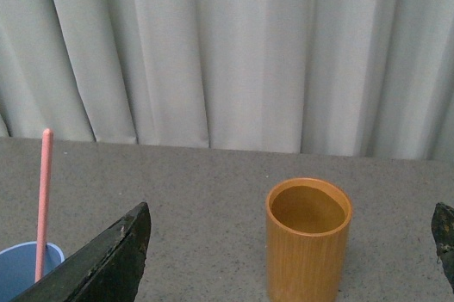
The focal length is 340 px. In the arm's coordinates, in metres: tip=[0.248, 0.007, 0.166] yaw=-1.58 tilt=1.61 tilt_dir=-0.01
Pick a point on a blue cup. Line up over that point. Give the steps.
Blue cup: pixel (8, 273)
Where the gripper would land: below the picture
Gap right in the picture ≈ -0.237 m
Gap up in the picture ≈ 0.134 m
Picture right, in the arm's axes = (cos(yaw), sin(yaw)) = (cos(-1.58), sin(-1.58)) = (-0.009, -1.000)
Picture up, in the arm's axes = (-sin(yaw), cos(yaw)) = (1.000, -0.009)
Move = gap right · picture right + gap up · picture up = -0.237 · (-0.009, -1.000) + 0.134 · (1.000, -0.009) = (0.136, 0.236) m
New position = tip + move = (0.248, 0.007) + (0.136, 0.236) = (0.384, 0.243) m
Distance to move = √(0.136² + 0.236²) = 0.272 m
Lined up before moving (within 0.02 m)? 0.272 ≥ 0.02, so no
